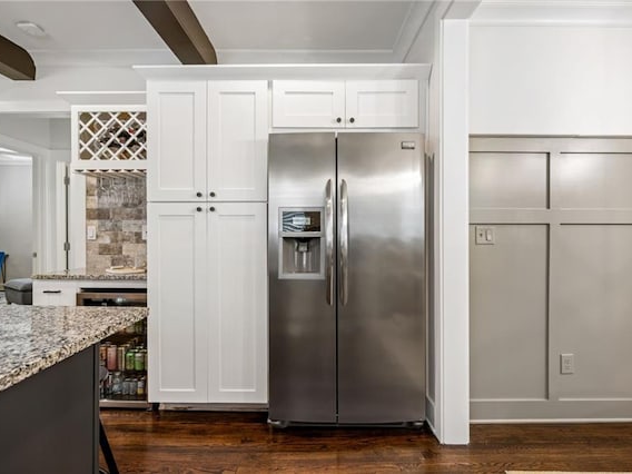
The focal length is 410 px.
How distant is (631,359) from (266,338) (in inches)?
92.2

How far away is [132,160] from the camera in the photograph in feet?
9.57

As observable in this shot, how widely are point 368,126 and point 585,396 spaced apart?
2.22 metres

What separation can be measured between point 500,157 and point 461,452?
1.76m

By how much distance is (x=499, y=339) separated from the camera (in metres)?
2.63

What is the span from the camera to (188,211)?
8.77ft

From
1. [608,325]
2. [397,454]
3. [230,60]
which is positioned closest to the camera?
[397,454]

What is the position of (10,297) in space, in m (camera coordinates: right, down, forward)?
(-3.53, 0.70, 4.72)

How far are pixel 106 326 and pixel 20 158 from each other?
27.2 ft

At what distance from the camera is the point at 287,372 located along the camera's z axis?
2.47 metres

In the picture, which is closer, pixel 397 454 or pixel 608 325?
pixel 397 454

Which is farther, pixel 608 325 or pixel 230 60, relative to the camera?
pixel 230 60

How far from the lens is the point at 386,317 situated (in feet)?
8.04

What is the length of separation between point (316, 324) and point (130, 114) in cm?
200

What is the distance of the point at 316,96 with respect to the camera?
268 cm

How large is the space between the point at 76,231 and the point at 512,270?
131 inches

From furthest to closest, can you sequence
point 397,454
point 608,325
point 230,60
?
point 230,60
point 608,325
point 397,454

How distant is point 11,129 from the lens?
4577 millimetres

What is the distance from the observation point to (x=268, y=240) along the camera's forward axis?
2478mm

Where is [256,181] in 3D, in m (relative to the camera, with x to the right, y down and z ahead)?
(-0.39, -0.36, 2.67)

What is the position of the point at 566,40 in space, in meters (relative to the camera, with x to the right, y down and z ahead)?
(1.56, -1.22, 2.57)

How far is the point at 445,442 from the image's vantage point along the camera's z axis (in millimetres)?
2350
